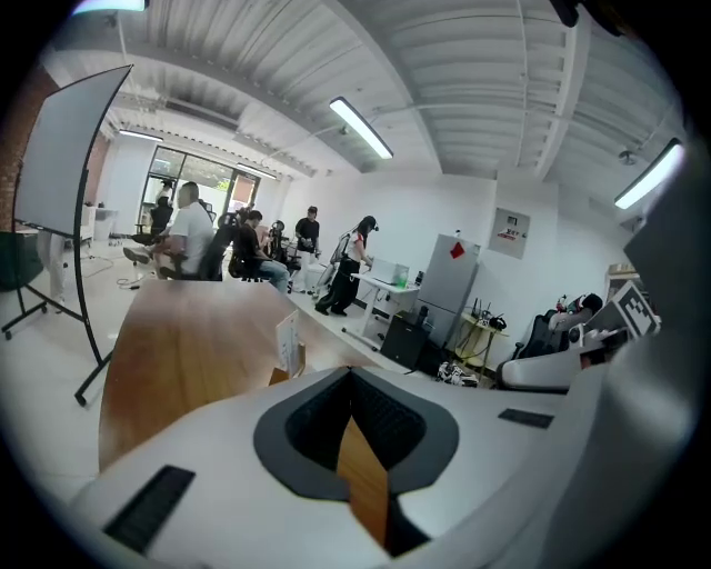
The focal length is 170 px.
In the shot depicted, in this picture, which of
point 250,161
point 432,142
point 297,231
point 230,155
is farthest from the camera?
point 250,161

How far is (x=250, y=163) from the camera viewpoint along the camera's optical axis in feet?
12.902

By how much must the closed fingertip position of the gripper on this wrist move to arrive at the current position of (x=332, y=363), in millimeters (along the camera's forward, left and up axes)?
(309, 60, -168)

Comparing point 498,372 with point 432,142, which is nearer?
point 498,372

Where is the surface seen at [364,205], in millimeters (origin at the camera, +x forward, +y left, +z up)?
(3343, -265, 1600)

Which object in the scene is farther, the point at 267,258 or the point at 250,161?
the point at 250,161

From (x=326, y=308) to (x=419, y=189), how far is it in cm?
262.6

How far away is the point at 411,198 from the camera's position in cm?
275.7

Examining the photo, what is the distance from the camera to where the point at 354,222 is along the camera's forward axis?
346.3 centimetres

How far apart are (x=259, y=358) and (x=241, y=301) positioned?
32.6 cm

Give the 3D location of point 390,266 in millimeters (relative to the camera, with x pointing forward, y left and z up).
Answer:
(1912, -442, 173)

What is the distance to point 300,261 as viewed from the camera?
2.994 metres

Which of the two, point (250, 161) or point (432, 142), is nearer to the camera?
point (432, 142)

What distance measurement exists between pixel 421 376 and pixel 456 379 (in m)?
0.433

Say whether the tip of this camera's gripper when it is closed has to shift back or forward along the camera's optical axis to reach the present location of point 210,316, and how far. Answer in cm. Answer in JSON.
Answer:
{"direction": "forward", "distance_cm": 31.3}

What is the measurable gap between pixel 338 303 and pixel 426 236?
1.816m

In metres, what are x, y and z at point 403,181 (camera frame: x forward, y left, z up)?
(2.866, -0.985, 1.904)

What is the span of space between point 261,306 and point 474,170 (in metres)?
3.454

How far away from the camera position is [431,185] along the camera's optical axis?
2.550 meters

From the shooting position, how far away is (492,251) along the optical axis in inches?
73.43

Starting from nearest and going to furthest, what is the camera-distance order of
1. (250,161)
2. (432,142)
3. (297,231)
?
1. (432,142)
2. (297,231)
3. (250,161)

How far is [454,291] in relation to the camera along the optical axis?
72.47 inches

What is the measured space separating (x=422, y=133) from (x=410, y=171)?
115.8 centimetres

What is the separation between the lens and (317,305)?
101.82 inches

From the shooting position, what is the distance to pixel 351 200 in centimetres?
356.2

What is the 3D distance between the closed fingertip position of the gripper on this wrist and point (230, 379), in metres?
0.329

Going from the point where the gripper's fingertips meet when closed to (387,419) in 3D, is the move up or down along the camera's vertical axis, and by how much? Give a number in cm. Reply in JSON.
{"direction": "down", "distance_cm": 2.4}
